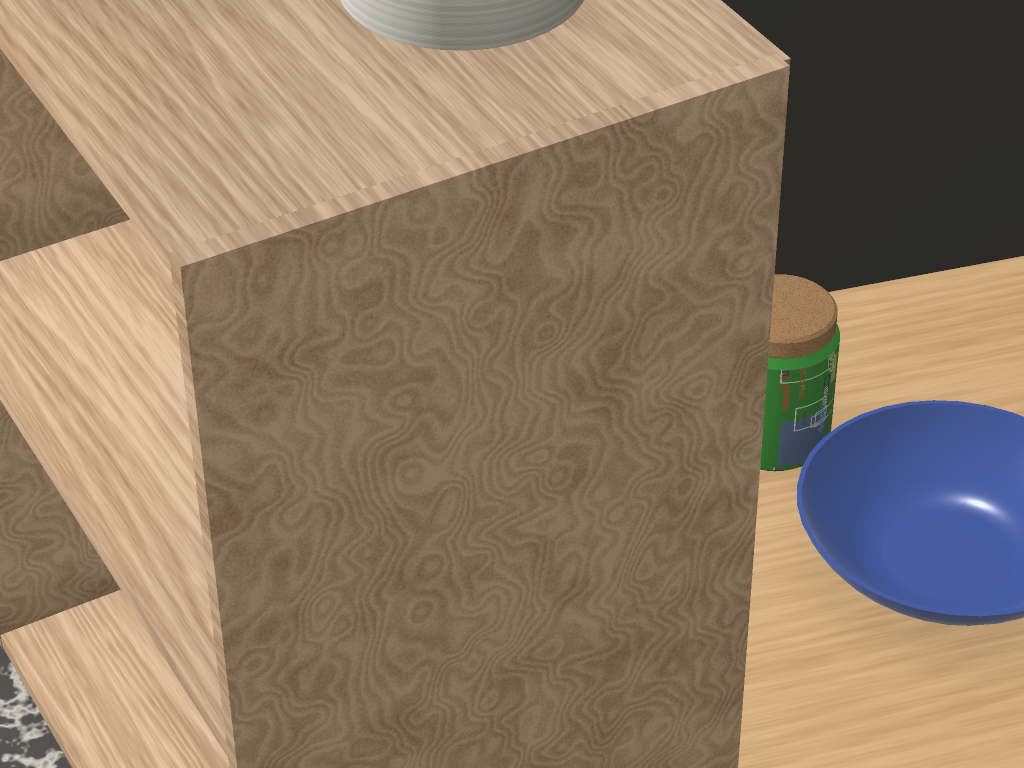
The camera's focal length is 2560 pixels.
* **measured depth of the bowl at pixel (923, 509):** 153 centimeters.
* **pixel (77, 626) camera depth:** 145 centimeters.
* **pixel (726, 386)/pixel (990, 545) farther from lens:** Pixel (990, 545).
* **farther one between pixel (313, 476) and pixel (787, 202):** Pixel (787, 202).
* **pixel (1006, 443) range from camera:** 153 centimeters.
